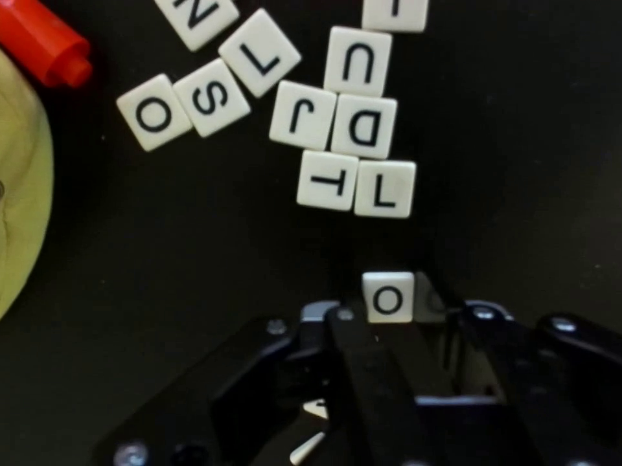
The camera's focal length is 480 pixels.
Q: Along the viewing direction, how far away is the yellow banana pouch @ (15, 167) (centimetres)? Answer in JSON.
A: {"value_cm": 14.0}
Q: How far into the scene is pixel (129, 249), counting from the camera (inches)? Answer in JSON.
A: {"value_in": 6.7}
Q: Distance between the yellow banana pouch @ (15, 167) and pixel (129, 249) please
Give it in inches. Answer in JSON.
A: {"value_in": 1.8}
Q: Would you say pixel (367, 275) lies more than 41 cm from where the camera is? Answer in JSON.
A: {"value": false}
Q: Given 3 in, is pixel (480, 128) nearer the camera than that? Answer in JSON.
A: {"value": false}
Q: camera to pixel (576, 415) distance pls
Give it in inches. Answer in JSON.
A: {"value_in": 3.2}
